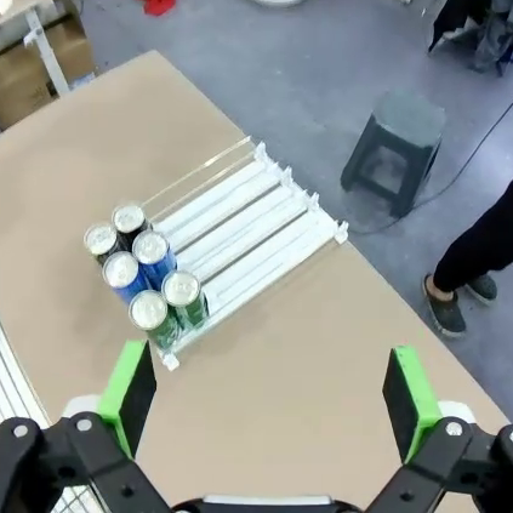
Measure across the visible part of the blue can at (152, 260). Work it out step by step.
Real size ≈ 4.4 cm
Endpoints: (142, 266), (170, 251)
Size in pixels = √((170 − 142)² + (266 − 251)²) = 32 px
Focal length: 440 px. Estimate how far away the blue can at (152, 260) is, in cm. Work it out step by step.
Depth = focal length × real size / size in pixels = 440 × 4.4 / 32 = 60.5 cm
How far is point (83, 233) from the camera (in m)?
0.770
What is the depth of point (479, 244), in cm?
118.8
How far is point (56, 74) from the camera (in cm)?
180.6
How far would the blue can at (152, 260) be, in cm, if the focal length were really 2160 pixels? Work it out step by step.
Depth = focal length × real size / size in pixels = 2160 × 4.4 / 32 = 297.0 cm
